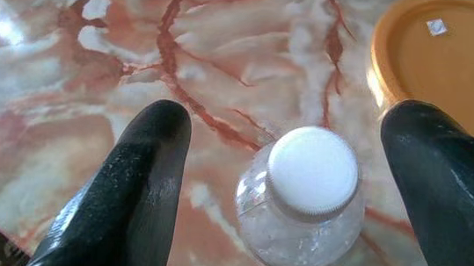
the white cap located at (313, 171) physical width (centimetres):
3
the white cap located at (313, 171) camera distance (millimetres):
109
